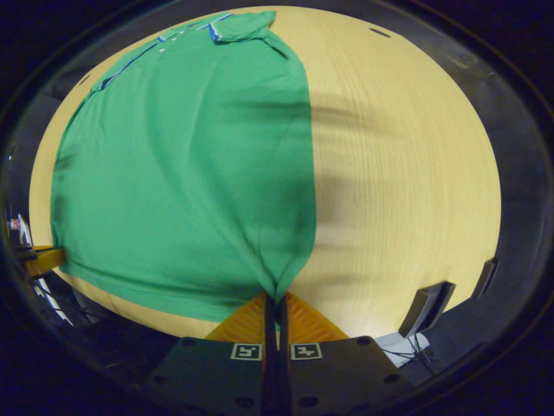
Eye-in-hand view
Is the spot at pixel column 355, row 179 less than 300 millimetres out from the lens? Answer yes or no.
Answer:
yes
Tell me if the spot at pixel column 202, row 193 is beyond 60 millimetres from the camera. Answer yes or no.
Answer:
yes
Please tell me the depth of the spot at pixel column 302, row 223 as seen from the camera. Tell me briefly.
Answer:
About 119 millimetres.
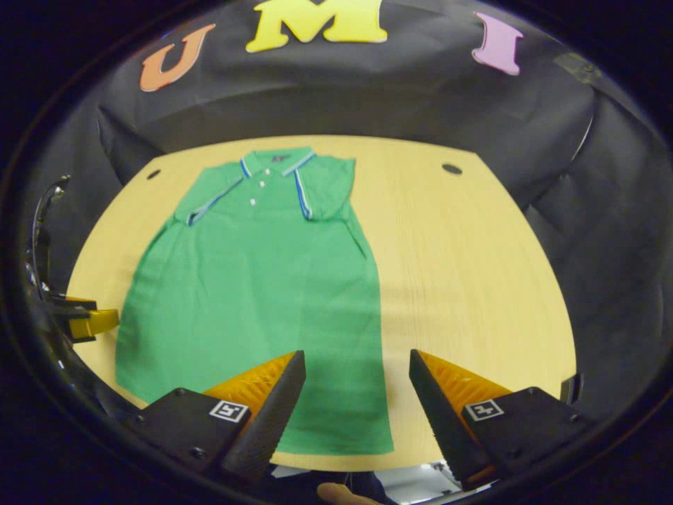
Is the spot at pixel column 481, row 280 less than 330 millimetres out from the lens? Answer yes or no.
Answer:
yes
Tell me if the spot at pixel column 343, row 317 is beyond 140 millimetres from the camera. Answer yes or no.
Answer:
yes
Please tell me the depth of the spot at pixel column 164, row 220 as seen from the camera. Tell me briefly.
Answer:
About 322 millimetres.
